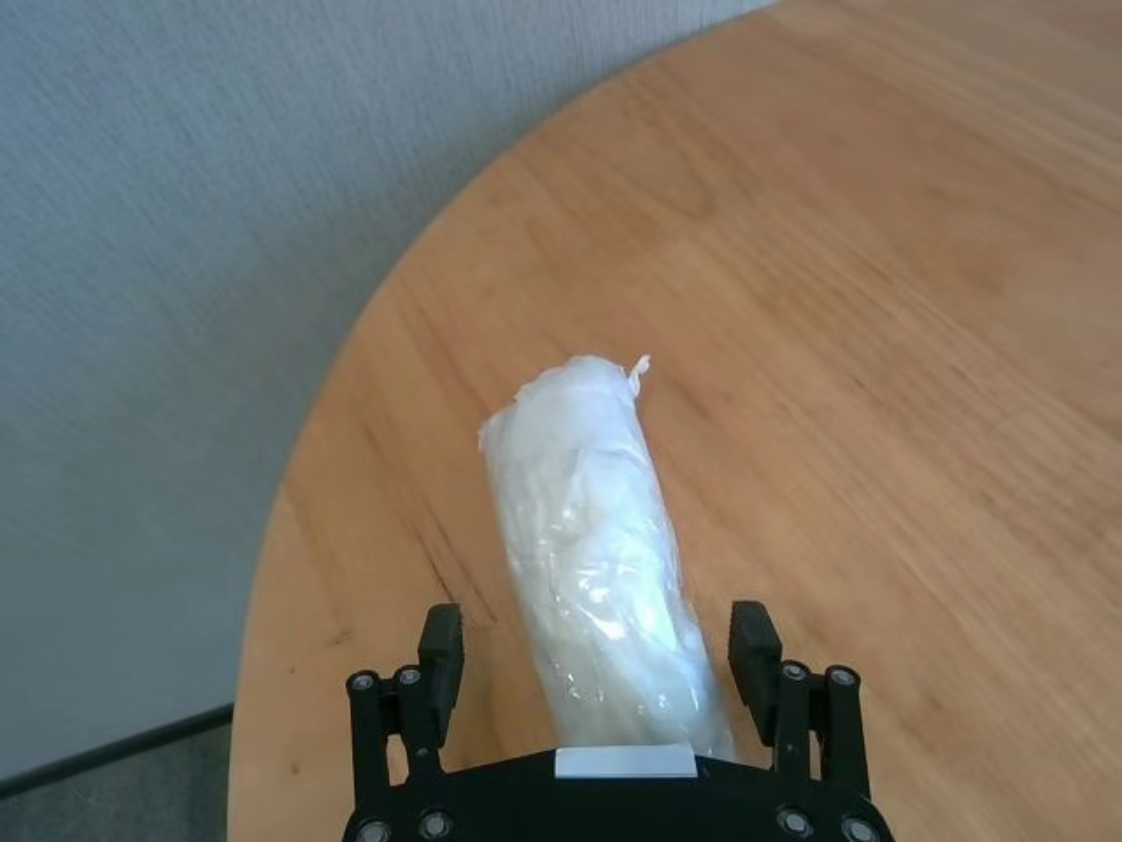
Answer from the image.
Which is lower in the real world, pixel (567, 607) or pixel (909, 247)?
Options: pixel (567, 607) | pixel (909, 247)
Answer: pixel (909, 247)
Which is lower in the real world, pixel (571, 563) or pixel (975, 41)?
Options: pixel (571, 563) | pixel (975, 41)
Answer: pixel (975, 41)
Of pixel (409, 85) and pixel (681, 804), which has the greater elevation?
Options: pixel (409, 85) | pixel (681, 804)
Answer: pixel (681, 804)
